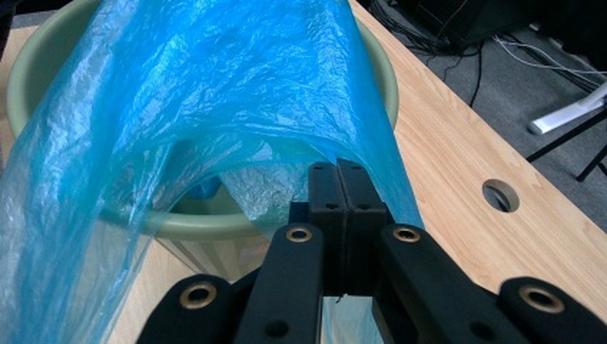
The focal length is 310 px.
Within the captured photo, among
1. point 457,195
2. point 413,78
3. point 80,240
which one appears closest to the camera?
point 80,240

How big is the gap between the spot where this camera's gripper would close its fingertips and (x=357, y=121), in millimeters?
44

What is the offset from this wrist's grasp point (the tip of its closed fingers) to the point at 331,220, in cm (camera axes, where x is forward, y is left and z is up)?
(-3.4, 0.2, -0.6)

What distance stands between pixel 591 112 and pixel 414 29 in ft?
3.080

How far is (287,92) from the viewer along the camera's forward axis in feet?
0.499

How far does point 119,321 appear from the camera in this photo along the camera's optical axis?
27.6 cm

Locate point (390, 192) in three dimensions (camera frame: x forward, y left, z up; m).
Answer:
(0.127, -0.035, -0.009)

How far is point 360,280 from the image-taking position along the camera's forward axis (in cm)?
8.0

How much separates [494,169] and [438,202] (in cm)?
11.1

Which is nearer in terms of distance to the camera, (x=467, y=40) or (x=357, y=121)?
(x=357, y=121)

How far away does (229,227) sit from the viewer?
0.394 feet

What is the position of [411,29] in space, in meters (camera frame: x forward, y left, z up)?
(1.596, -0.560, 0.733)

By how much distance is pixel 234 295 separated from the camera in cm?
6.0

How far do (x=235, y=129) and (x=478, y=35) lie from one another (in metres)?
1.799

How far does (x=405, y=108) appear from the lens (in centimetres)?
47.1

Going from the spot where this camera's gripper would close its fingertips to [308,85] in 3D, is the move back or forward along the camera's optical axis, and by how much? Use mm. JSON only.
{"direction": "forward", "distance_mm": 42}

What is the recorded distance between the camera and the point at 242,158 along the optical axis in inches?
5.23

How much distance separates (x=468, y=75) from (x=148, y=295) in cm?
168.9

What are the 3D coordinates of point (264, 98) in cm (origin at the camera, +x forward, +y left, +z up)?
(15.0, 1.9, 3.5)

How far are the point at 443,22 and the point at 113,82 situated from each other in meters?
1.679

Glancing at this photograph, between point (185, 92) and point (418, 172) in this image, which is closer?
point (185, 92)

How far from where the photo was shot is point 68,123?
4.69 inches

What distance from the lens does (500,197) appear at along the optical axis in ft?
1.327

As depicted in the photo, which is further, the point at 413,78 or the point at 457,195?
the point at 413,78

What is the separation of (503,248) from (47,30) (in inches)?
18.07

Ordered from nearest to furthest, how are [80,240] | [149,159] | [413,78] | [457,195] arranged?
1. [80,240]
2. [149,159]
3. [457,195]
4. [413,78]

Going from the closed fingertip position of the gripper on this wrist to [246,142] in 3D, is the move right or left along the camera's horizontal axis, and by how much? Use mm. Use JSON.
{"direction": "left", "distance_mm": 33}
